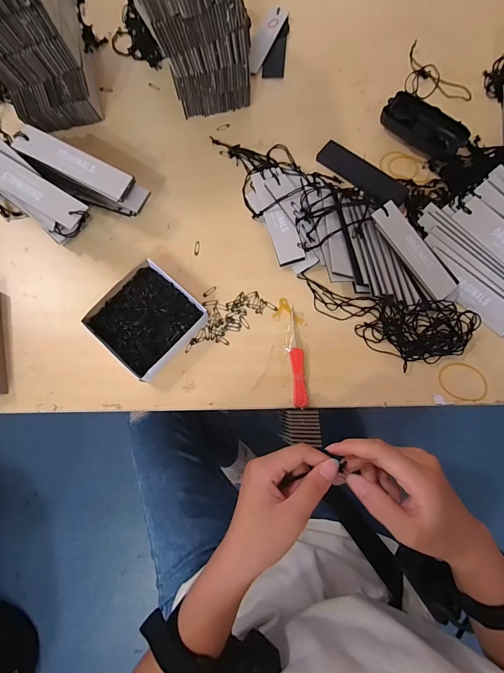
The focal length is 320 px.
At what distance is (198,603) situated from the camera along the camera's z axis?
0.881 feet

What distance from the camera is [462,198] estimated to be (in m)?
0.392

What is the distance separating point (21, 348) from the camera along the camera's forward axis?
1.218ft

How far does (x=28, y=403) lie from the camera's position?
35.8cm

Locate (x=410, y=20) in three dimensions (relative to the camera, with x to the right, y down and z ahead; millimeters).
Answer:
(244, -488, 497)

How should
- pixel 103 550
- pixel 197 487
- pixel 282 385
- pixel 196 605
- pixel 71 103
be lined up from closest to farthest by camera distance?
pixel 196 605 → pixel 282 385 → pixel 71 103 → pixel 197 487 → pixel 103 550

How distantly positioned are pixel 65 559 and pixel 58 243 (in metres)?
1.026

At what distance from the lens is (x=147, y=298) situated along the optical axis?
1.212ft

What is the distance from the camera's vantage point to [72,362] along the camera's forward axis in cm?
37.0

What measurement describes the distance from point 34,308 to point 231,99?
1.213ft

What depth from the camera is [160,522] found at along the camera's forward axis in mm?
509

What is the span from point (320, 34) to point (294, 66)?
75mm

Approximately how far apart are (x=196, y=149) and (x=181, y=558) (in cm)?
59.1

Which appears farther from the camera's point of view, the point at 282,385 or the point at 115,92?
the point at 115,92

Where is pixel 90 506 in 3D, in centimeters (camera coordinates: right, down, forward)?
(-51.0, 53.5, 101.6)

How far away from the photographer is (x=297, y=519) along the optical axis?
0.845 ft

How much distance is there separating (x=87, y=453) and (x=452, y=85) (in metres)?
1.255

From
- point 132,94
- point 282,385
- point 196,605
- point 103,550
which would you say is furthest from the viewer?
point 103,550

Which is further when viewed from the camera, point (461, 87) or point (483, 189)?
point (461, 87)

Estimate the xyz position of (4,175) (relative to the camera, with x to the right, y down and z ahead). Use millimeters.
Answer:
(-256, -165, 332)

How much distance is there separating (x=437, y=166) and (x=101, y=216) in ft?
1.455

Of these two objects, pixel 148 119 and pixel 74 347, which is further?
pixel 148 119

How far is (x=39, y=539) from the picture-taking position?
3.239ft
